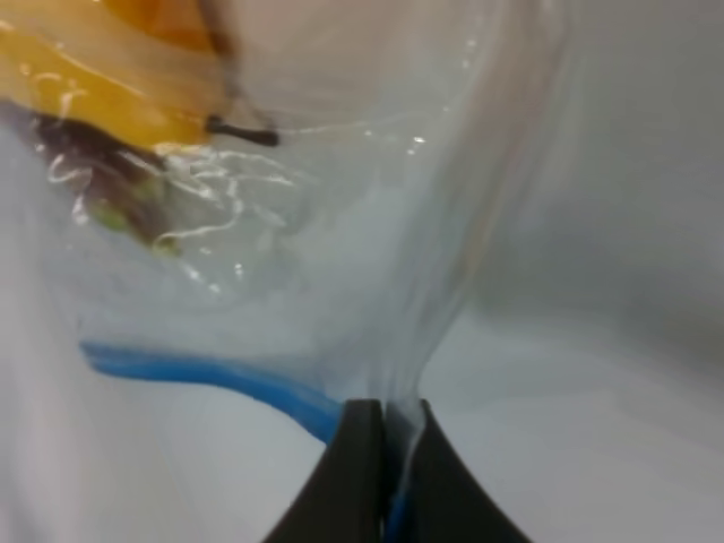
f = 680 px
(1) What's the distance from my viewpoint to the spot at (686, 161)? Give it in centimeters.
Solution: Depth: 11.0 centimeters.
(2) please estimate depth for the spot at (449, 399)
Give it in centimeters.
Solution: Maybe 16.2 centimeters.
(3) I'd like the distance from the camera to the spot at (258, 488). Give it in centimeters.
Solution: Somewhere near 24.9 centimeters.
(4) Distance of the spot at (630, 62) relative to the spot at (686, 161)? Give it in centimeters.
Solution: That's roughly 1.9 centimeters.
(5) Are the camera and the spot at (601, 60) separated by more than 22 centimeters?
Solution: no
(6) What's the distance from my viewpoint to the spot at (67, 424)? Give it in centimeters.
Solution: The spot at (67, 424) sits about 42.7 centimeters away.
